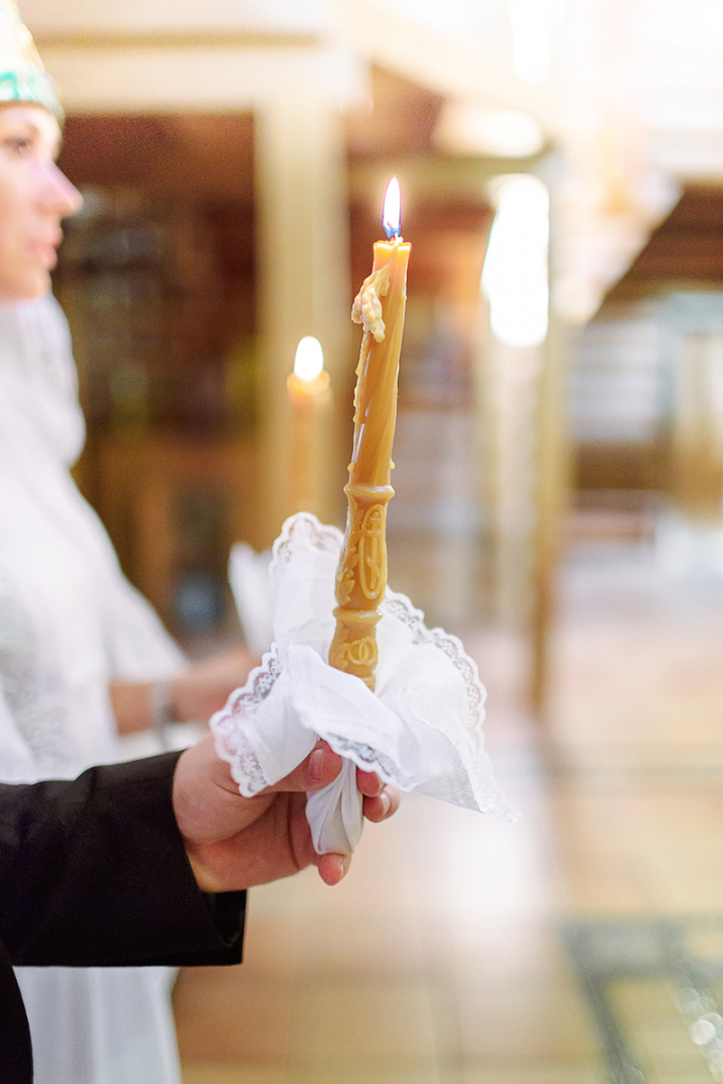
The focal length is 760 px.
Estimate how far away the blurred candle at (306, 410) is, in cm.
56.8
